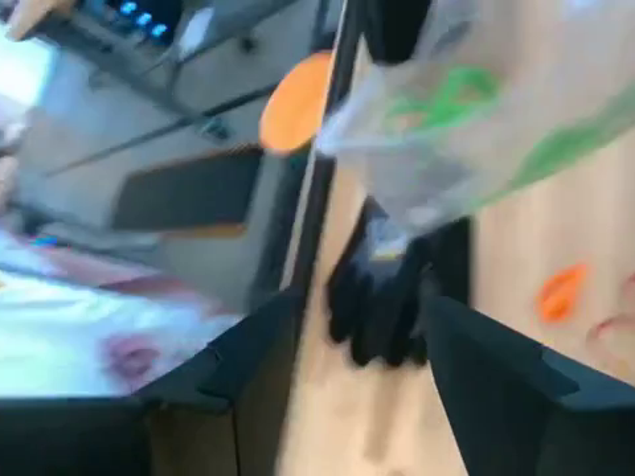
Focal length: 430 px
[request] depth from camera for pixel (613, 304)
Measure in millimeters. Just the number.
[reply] 290
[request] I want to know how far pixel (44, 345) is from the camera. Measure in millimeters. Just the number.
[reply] 940
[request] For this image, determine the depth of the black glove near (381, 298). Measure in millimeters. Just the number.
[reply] 382
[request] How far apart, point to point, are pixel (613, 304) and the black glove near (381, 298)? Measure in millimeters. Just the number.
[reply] 174
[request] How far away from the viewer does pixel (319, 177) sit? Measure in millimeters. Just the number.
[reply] 500
